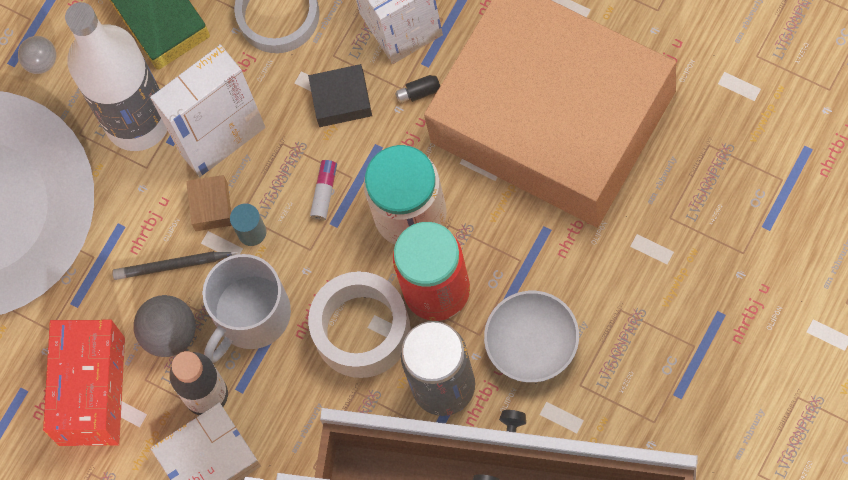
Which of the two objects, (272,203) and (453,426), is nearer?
(453,426)

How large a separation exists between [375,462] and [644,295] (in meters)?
0.362

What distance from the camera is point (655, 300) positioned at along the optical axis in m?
2.785

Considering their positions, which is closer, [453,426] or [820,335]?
[453,426]

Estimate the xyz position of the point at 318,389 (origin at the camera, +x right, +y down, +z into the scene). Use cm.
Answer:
(-11.3, 16.0, 278.7)

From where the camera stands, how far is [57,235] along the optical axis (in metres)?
2.855

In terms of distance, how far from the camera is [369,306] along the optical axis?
2.810 meters

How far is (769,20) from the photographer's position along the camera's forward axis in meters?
2.870

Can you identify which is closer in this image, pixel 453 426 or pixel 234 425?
pixel 453 426

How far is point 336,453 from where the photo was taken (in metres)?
2.647

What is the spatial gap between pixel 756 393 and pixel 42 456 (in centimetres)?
76.6

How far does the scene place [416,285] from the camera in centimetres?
268.4

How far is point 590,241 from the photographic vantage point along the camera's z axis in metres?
2.811

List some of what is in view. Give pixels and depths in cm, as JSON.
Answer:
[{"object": "mug", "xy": [244, 304], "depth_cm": 281.9}]

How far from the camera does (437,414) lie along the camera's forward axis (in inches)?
108.53

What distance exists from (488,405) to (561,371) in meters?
0.090

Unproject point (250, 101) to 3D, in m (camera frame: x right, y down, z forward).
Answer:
(-0.187, -0.149, 2.796)

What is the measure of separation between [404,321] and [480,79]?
0.272 m
